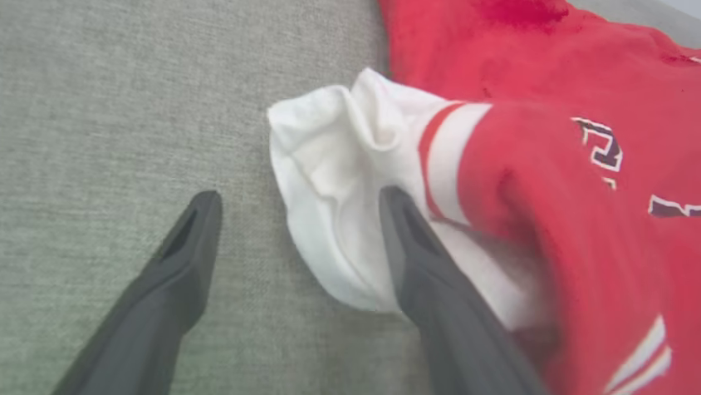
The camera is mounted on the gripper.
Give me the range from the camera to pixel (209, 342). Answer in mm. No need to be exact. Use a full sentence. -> The distance between the lens and pixel (209, 342) is 107 millimeters.
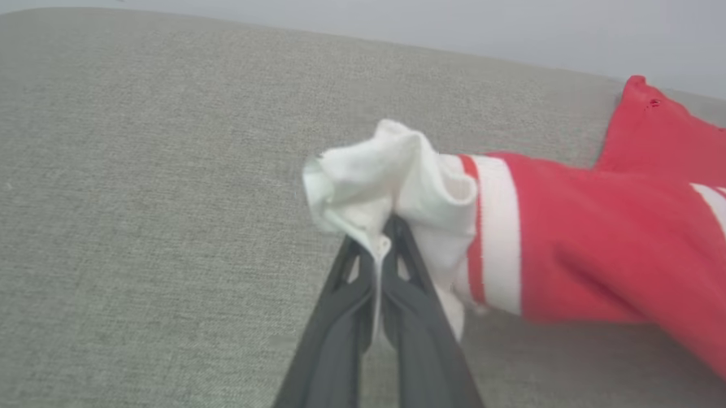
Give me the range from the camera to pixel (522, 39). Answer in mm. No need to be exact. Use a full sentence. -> The distance between the lens and pixel (522, 39) is 548 millimeters.
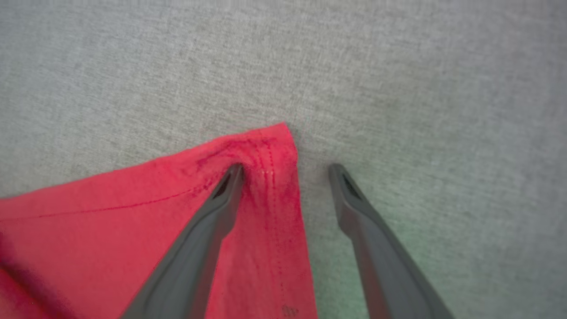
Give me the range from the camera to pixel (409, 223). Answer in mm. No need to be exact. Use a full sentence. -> The distance between the lens and pixel (409, 223) is 91 millimeters.
